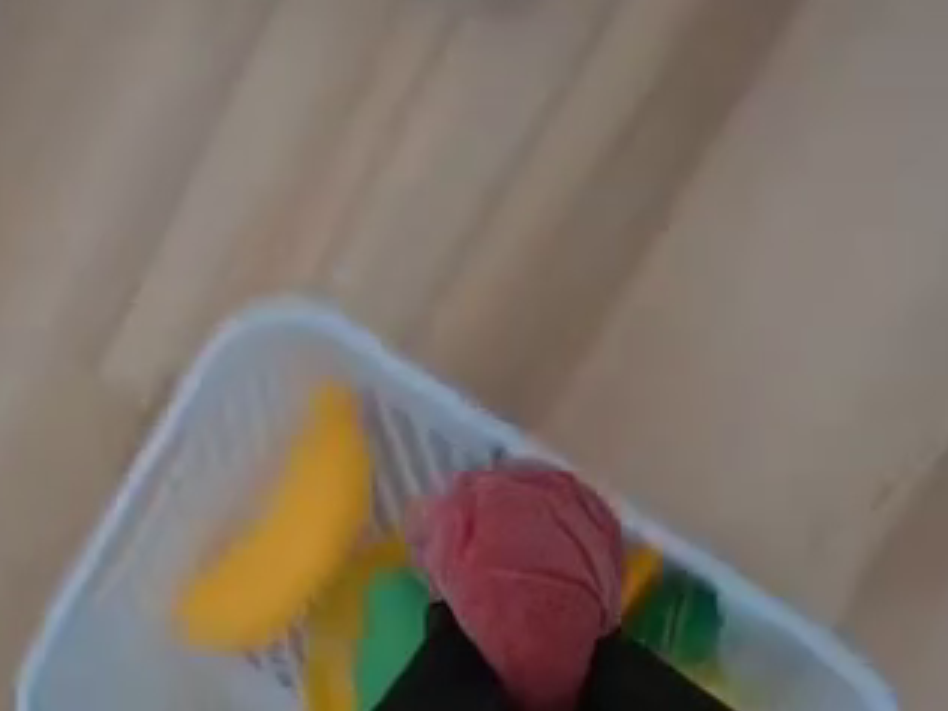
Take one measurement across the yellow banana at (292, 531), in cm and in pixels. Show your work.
Real span ~ 8.4 cm
Endpoints: (214, 649), (361, 430)
Apparent span = sqrt((361 - 214)**2 + (649 - 430)**2) = 264 px
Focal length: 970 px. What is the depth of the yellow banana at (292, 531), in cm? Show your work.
Distance = focal length * real span / apparent span = 970 * 8.4 / 264 = 30.9 cm
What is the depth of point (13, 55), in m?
0.331
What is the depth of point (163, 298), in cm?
33.0
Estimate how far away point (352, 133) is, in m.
0.312
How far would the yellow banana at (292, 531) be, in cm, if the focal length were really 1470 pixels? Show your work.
Distance = focal length * real span / apparent span = 1470 * 8.4 / 264 = 46.8 cm
